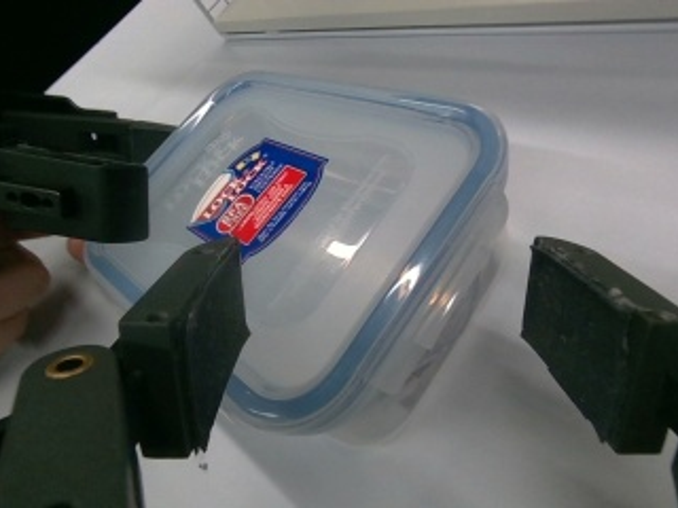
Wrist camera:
Question: So is the spot at x=344, y=265 further from the camera than 50 millimetres, would you say? Write 1 for yes and 0 for no.
Answer: 1

Question: The spot at x=583, y=390 — depth in millimetres? Roughly is fine. Say it as you would aloud.
Answer: seventy-nine millimetres

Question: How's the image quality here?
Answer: a bit soft and grainy, but readable

Question: What depth would a depth sensor at the camera report for the lid @ x=335, y=248 in millimetres? Roughly is fine. Say it as you would aloud.
Answer: one hundred seven millimetres

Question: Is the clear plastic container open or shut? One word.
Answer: shut

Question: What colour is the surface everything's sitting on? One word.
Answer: white

Question: camera distance: the spot at x=672, y=168 less than the spot at x=361, y=375? Write 1 for yes and 0 for no.
Answer: 0

